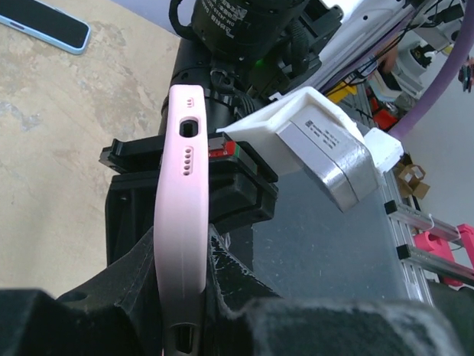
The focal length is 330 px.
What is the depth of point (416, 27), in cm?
74.2
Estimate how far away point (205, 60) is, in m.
0.222
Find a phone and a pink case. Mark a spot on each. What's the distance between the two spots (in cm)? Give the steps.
Phone: pixel (8, 7), depth ≈ 49.8 cm
Pink case: pixel (181, 194), depth ≈ 7.9 cm
Difference in the image plane ≈ 39.1 cm
Depth difference = 49.8 - 7.9 = 41.9 cm
Distance = sqrt(difference in the image plane^2 + depth difference^2) = sqrt(39.1^2 + 41.9^2) = 57.3 cm
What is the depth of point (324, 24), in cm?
25.7
